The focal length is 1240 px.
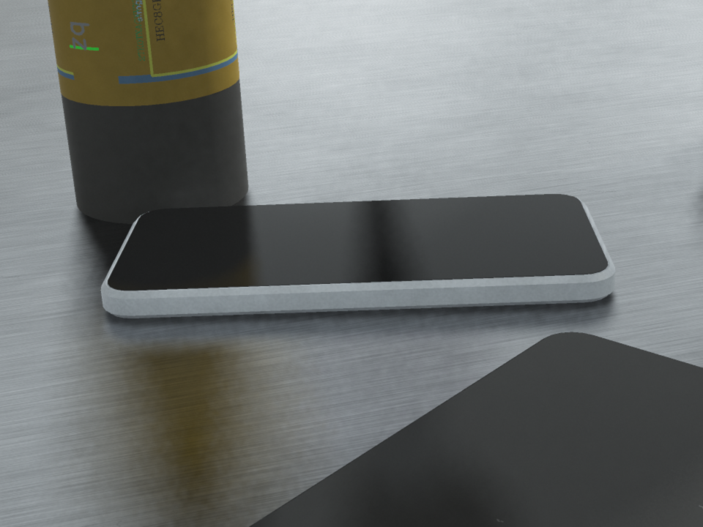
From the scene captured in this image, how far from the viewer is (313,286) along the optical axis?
0.33 m

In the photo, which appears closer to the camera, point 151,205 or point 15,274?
point 15,274

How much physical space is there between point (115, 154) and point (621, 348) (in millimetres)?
185

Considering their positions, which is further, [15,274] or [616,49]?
[616,49]

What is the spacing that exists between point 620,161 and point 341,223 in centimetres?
12.3

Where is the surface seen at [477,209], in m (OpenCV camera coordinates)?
(0.039, -0.017, 0.381)

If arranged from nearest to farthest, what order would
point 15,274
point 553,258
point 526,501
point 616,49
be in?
point 526,501 → point 553,258 → point 15,274 → point 616,49

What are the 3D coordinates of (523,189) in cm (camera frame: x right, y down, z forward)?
(5.8, -2.5, 42.1)

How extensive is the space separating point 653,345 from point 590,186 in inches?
4.76

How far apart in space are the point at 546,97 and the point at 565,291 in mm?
212

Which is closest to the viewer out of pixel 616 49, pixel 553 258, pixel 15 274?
pixel 553 258

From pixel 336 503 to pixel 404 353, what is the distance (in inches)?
3.18

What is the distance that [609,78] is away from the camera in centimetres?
55.2

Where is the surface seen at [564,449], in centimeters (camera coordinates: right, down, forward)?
(4.3, 3.8, 25.0)

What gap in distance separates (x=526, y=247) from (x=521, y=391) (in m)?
0.09

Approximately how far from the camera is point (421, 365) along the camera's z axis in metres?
0.30

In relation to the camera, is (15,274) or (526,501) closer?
(526,501)

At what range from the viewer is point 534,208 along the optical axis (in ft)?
1.25

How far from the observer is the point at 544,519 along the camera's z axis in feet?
0.75

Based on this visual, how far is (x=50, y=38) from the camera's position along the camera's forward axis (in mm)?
690

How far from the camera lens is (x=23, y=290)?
36.0 cm

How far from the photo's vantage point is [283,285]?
1.098 ft

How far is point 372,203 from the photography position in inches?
15.38
